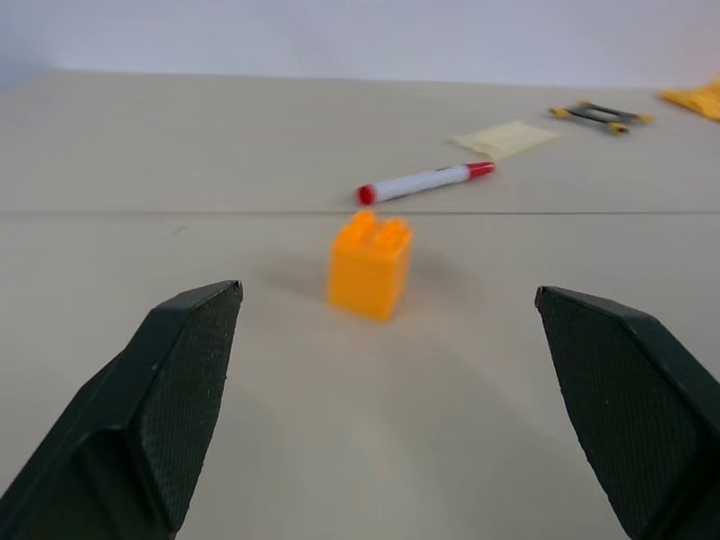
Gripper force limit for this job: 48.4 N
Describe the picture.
Two dark gripper fingers face an orange block on a pale surface, with a white and red marker, a pale yellow flat item, a dark and yellow object and a partly visible yellow item further back.
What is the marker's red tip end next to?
It is next to a pale yellow, flat, paper-like item.
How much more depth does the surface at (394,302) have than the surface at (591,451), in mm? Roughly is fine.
139 millimetres.
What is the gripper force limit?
The gripper force limit is 48.4 N.
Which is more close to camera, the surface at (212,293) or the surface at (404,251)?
The surface at (212,293).
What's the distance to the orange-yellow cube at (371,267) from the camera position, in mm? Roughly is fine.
196 millimetres.
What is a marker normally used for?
A marker is normally used for writing or drawing on a surface.
